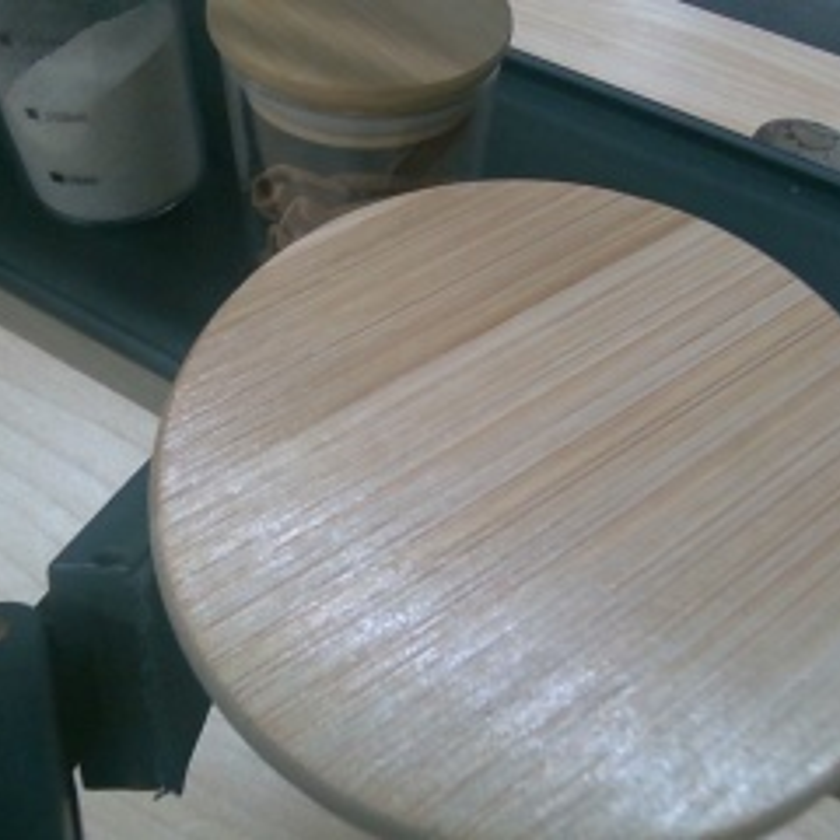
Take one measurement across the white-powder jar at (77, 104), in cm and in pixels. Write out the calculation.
Real size ~ 4.9 cm
Edges: (6, 116), (189, 86)
Size in the image = sqrt((189 - 6)**2 + (116 - 86)**2) = 185 px
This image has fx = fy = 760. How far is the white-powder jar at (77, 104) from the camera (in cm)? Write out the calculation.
Depth = focal length * real size / size in the image = 760 * 4.9 / 185 = 20.1 cm
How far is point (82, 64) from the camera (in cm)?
18.9
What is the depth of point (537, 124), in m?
0.273
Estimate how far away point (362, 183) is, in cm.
16.7
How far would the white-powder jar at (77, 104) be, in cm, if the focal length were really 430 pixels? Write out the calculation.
Depth = focal length * real size / size in the image = 430 * 4.9 / 185 = 11.4 cm
